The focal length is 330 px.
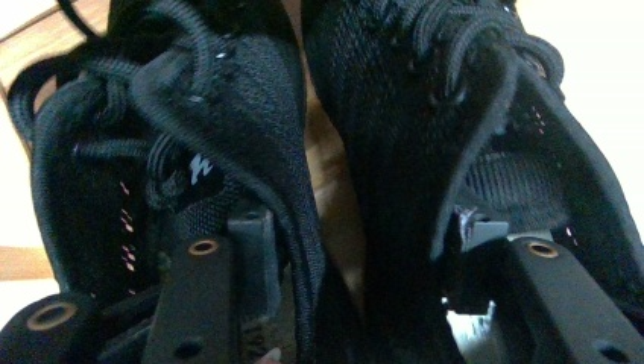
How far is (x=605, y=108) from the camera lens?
0.608 ft

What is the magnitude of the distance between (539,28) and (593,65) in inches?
1.48

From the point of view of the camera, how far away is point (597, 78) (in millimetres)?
190

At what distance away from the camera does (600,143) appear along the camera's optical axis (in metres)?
0.18

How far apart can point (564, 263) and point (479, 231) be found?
1.6 centimetres

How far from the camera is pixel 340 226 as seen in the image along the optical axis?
0.590ft

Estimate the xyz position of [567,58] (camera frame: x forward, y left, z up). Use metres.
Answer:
(0.195, -0.146, 0.074)

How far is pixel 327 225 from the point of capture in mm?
181

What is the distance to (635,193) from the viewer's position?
17.2 centimetres

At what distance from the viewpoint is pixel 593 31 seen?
0.20m

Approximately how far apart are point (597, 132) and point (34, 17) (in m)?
0.36

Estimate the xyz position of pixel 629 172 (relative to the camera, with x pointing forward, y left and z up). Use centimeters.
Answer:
(17.5, -16.5, 0.5)

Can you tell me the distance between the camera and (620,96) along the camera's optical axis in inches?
7.34

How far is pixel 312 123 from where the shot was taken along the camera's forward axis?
0.19 metres

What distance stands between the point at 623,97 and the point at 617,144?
30 mm

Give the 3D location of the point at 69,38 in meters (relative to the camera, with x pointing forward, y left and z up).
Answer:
(0.220, 0.170, 0.097)
